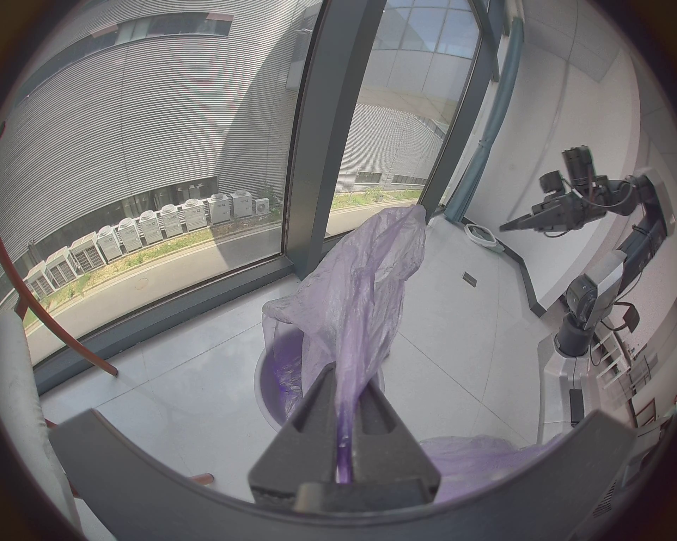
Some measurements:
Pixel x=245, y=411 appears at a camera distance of 36.9 cm.
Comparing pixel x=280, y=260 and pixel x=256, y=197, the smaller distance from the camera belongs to pixel x=256, y=197.
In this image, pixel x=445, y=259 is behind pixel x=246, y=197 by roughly 72.3 cm.
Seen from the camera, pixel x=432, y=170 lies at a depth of 140.8 cm.
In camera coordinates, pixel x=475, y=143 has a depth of 160.7 cm.
